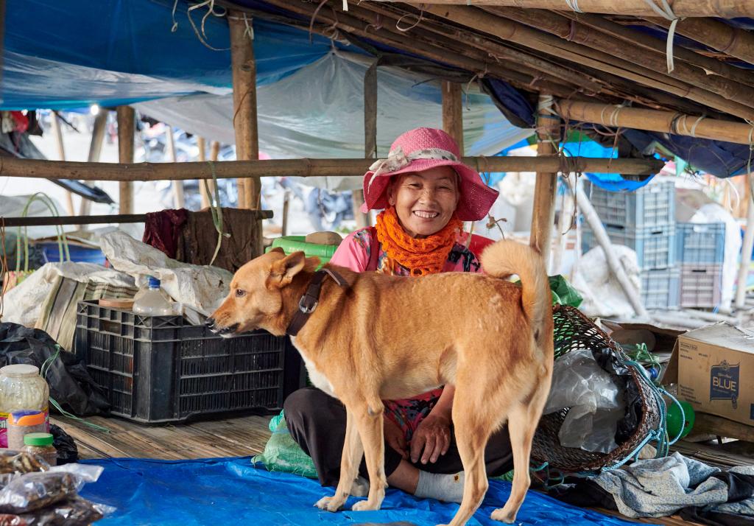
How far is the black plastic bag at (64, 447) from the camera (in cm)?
365.0
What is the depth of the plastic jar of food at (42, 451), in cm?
300.8
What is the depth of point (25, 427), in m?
3.141
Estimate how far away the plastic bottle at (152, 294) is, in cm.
444.9
